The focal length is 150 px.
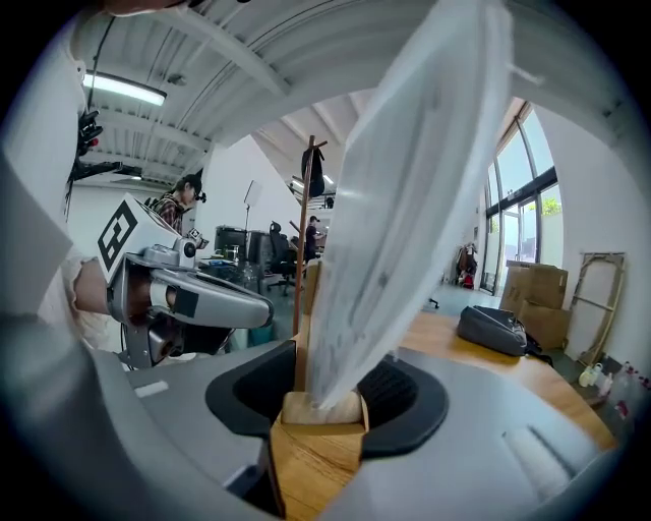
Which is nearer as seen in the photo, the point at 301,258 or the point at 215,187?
the point at 301,258

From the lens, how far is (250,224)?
10.353 ft

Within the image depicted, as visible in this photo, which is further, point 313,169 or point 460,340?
point 313,169

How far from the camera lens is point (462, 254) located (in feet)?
14.138

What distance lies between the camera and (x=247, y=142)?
8.216 feet

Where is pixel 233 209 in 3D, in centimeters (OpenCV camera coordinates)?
(-171.8, -102.8, 258.2)

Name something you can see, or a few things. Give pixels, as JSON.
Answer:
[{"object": "white printed sheet", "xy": [407, 203]}]

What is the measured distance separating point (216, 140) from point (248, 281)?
2.536m

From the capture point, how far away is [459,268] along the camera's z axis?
14.420 feet

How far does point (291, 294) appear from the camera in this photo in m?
2.419

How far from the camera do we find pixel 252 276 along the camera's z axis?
140.0 centimetres

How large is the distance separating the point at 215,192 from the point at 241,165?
888 mm

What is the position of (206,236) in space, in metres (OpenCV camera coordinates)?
(-1.900, -0.435, 2.127)

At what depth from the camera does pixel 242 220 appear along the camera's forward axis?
9.396 ft

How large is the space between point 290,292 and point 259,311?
2468 mm

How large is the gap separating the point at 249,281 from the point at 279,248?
1163 millimetres

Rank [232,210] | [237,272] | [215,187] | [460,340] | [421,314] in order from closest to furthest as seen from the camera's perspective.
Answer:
[460,340]
[421,314]
[237,272]
[215,187]
[232,210]

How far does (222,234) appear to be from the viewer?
7.691 ft
